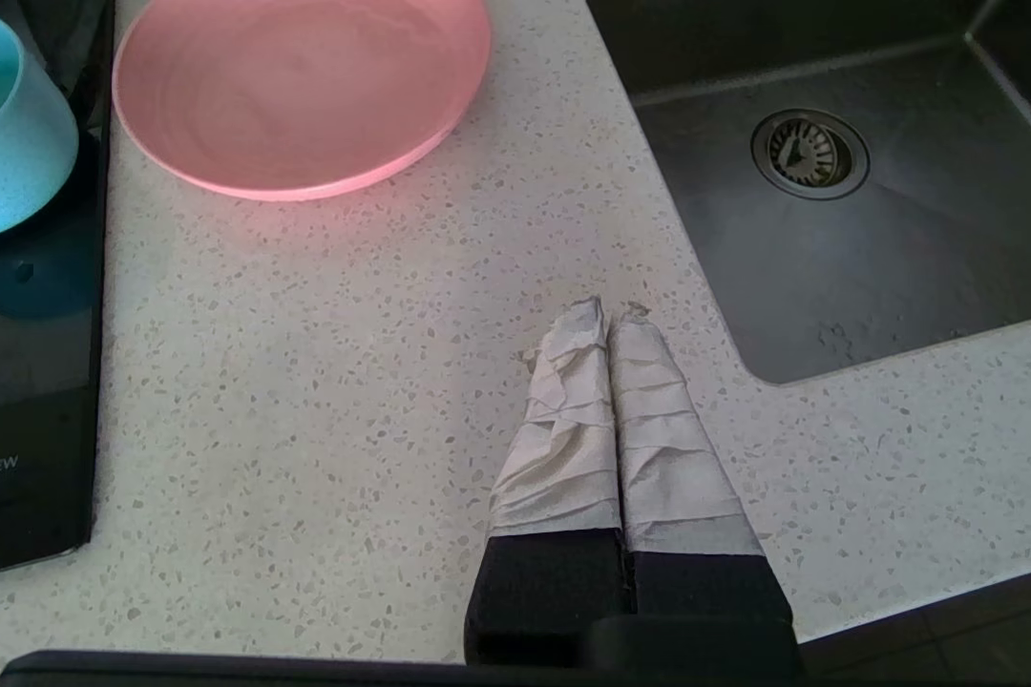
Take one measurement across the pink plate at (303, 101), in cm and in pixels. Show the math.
Actual size ≈ 18.7 cm
Opposite edges: (115, 101), (472, 101)
Size in pixels = 472 − 115 = 357 px
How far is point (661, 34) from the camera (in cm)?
60.2
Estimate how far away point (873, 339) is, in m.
0.528
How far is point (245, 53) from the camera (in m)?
0.370
